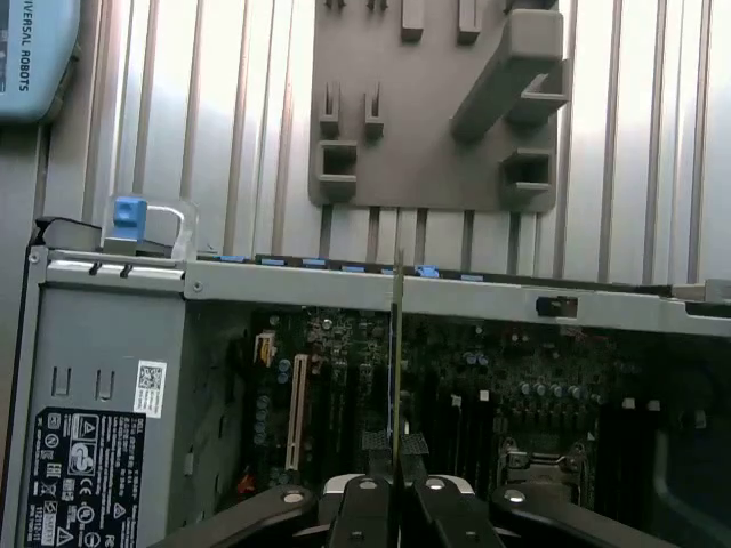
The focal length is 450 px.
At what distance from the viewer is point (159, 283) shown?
0.203 metres

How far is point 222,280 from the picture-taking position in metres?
0.203

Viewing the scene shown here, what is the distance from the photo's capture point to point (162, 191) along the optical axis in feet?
1.219

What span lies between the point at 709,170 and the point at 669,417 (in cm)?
21.5

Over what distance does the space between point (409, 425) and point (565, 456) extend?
0.129 meters

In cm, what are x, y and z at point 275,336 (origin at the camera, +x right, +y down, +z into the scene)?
(-6.9, 4.4, 35.5)

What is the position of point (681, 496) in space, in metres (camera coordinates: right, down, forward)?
(0.239, 0.162, 0.336)

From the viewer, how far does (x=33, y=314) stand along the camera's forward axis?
20.1 cm

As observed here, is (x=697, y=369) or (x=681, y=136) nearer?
(x=697, y=369)

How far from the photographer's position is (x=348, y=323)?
1.172 feet

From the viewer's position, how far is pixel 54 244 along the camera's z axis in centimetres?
20.9

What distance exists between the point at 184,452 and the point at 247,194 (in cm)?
21.7

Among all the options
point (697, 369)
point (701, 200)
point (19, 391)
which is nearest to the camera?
point (19, 391)

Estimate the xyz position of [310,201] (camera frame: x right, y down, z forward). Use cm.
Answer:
(-4.4, -6.6, 37.6)

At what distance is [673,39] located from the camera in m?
0.392

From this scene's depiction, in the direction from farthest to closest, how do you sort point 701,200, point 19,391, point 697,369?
point 701,200 > point 697,369 > point 19,391

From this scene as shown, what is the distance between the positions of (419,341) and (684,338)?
19.7cm

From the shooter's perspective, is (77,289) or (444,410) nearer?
(77,289)

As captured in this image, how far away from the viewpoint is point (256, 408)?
0.349 metres

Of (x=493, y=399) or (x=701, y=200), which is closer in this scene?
(x=493, y=399)

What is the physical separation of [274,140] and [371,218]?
0.104 metres

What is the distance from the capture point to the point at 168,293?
0.675 ft

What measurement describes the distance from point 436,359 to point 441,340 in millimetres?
15
